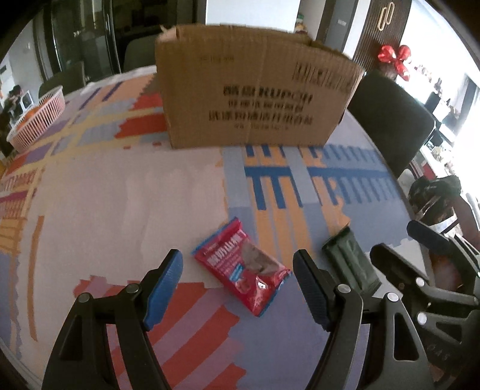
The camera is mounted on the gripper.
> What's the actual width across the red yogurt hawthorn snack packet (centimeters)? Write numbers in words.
four centimetres
